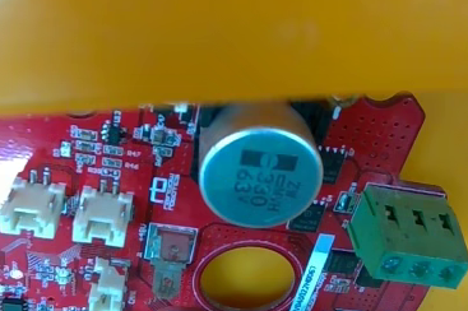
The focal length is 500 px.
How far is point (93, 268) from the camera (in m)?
0.098
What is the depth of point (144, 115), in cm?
8.3
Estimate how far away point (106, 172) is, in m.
0.086
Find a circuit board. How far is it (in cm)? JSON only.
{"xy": [24, 297], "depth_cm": 10.5}
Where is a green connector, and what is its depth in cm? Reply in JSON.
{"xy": [392, 235], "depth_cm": 8.8}
